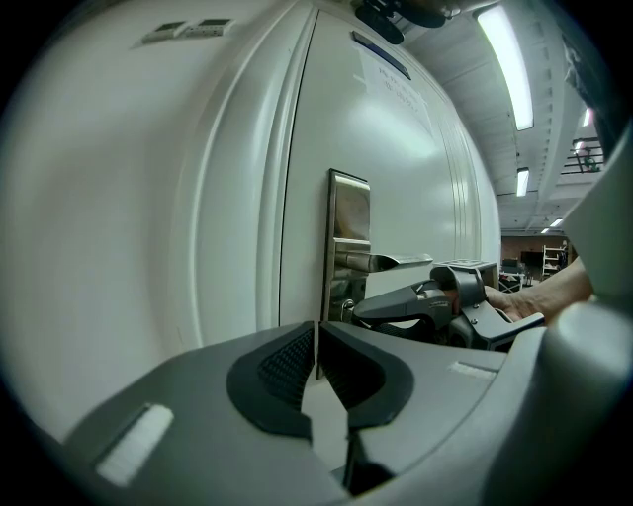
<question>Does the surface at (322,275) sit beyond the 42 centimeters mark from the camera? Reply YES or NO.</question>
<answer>NO</answer>
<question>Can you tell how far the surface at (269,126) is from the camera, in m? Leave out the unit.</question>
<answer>0.150</answer>
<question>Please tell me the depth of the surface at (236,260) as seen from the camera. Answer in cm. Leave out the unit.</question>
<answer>14.4</answer>
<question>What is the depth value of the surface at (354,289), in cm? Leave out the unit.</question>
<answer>21.0</answer>
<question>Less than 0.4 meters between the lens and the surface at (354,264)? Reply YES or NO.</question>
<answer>YES</answer>
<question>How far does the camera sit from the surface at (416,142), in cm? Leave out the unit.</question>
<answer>29.4</answer>
